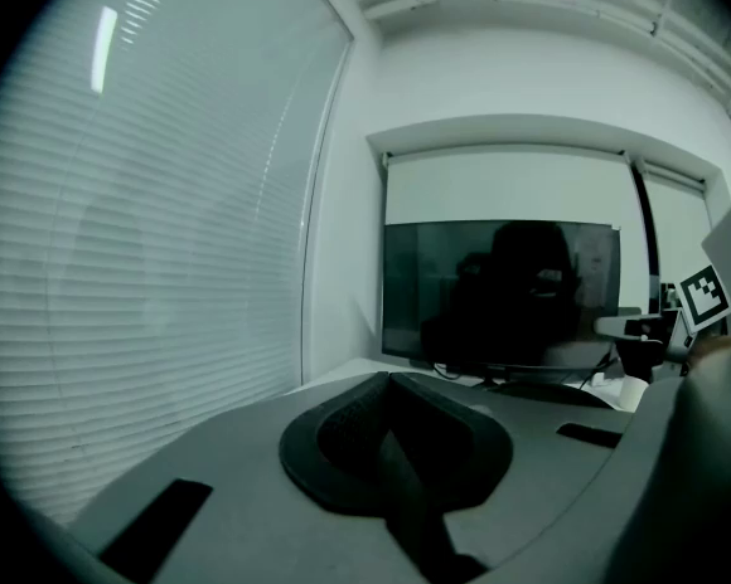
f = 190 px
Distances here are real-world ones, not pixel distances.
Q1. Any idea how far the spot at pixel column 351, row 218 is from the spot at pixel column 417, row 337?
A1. 49.3 cm

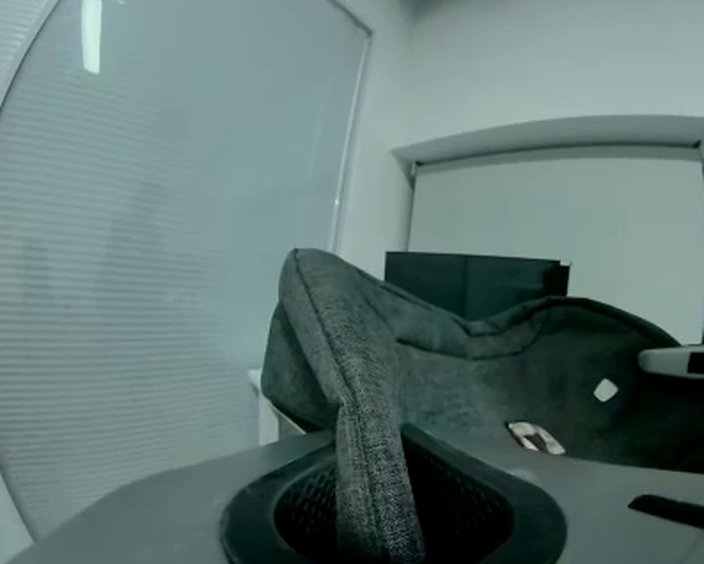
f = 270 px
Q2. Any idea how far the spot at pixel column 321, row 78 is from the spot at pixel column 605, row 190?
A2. 116.4 cm

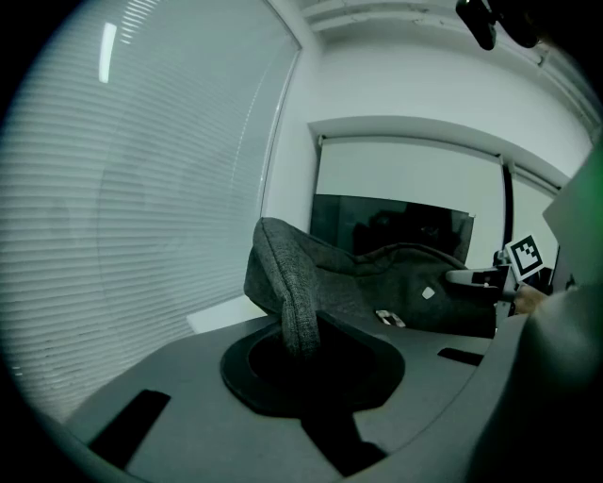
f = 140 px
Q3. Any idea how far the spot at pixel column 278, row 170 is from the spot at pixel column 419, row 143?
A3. 86.4 cm

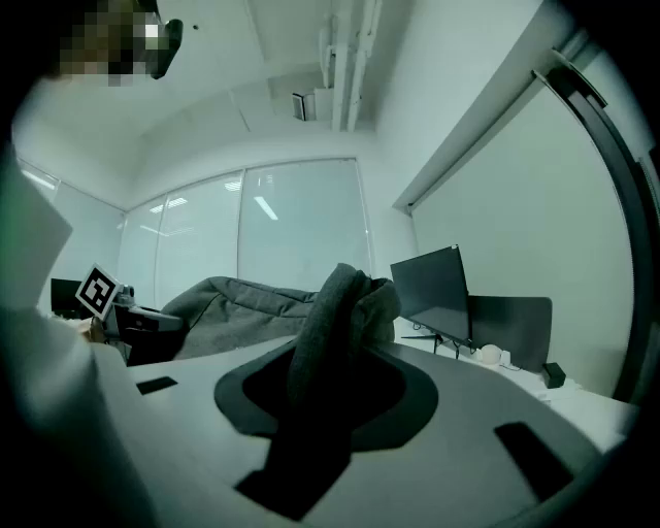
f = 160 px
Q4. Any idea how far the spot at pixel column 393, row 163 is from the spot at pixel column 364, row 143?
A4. 50.4 cm

